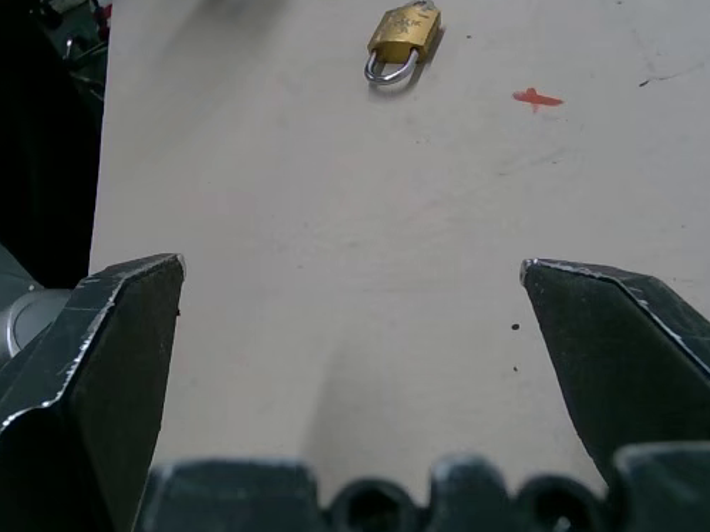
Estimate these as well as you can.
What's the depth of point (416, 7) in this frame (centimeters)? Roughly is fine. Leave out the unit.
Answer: 23
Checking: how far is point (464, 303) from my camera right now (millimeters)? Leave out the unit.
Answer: 164
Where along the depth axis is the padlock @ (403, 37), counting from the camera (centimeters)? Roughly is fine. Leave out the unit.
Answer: 22
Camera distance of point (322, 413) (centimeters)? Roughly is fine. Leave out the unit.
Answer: 15
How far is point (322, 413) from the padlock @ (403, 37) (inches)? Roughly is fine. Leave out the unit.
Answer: 6
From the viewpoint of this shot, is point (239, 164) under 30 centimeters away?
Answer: yes
